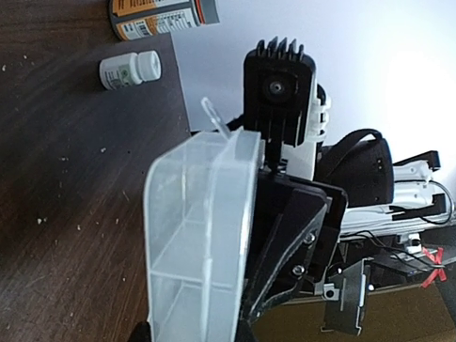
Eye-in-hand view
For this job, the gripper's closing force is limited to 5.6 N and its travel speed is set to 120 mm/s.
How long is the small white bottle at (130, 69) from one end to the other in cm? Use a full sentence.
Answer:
End to end, the small white bottle at (130, 69) spans about 5.5 centimeters.
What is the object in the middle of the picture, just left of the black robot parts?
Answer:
It is a translucent plastic container with compartments.
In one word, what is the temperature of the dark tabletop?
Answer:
Unknown
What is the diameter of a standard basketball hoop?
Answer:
18 inches (about 46 cm)
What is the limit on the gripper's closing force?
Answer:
5.6 N
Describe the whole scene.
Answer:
A robot arm with black and white parts reaches in from the right, next to a translucent plastic container with divided compartments. On the left is a dark wooden surface scattered with small pale specks, with a little white bottle and an orange and gray container near the top. Behind the arm are a pale background, some cables and a brown area at the lower right.
